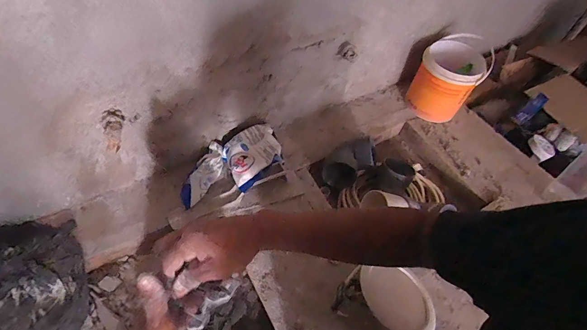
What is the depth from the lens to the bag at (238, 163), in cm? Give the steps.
Opposite edges: (180, 190), (281, 150)
True size across the line of sight ≈ 23.7 cm
Size in pixels = √((281 - 180)² + (190 - 150)²) = 109 px
Focal length ≈ 330 px
Distance = focal length · true size / size in pixels = 330 · 23.7 / 109 = 71.8 cm
